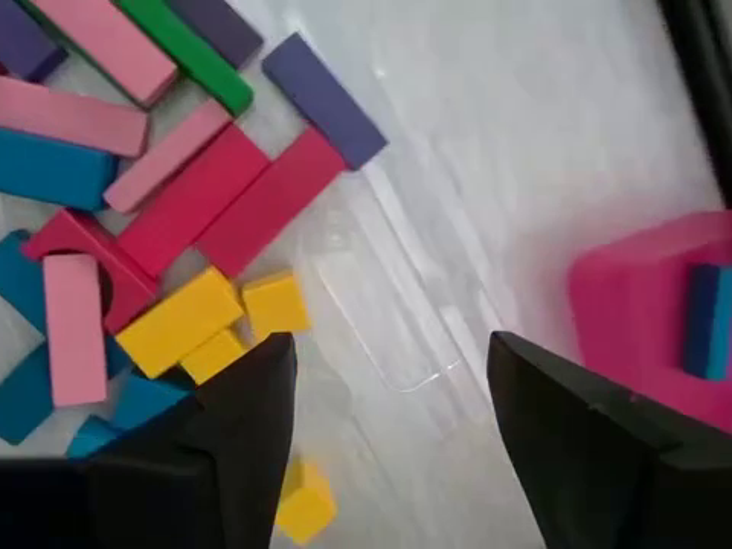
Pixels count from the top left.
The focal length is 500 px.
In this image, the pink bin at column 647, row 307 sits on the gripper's right.
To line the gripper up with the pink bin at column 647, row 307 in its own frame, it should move 198 millimeters to the right and 82 millimeters down.
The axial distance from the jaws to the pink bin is 211 millimeters.
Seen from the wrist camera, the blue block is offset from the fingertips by 226 millimeters to the right.
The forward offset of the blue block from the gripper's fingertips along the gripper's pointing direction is 187 millimeters.
